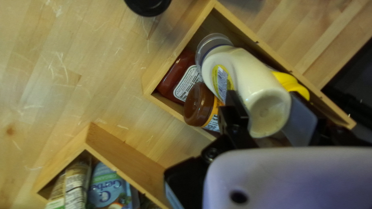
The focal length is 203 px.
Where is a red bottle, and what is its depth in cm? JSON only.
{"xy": [178, 79], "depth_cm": 27.0}
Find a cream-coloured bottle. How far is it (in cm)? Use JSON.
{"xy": [248, 77], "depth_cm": 16.1}
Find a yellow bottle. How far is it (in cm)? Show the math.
Pixel: (292, 83)
Endpoints: (278, 72), (308, 101)
Size in the image = sqrt((308 - 278)^2 + (101 - 72)^2) = 42 px
Real size: about 4.5 cm
Depth = focal length * real size / size in the image = 203 * 4.5 / 42 = 21.8 cm
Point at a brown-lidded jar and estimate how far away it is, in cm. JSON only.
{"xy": [198, 104], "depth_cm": 24.0}
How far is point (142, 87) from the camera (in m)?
0.284
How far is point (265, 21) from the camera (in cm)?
32.3
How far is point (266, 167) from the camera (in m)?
0.082
